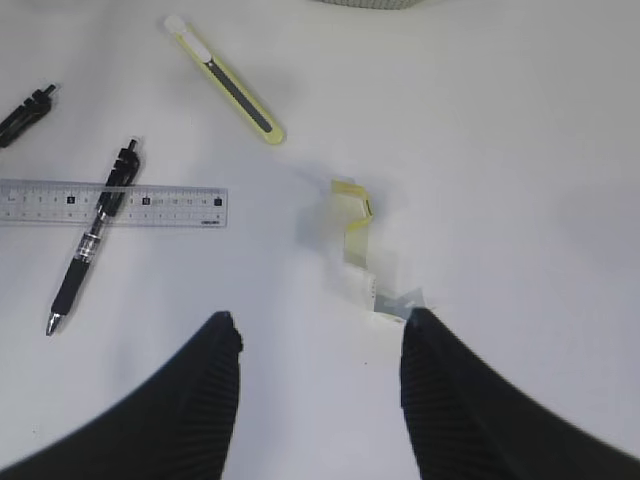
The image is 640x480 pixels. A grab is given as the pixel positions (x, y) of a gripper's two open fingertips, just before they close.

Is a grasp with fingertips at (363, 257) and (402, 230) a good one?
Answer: No

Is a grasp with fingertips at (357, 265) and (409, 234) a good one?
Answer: No

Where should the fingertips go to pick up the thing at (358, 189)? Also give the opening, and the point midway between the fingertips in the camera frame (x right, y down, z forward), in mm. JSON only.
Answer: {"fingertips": [[333, 213], [373, 188]], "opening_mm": 34, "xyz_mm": [23, -15, 354]}

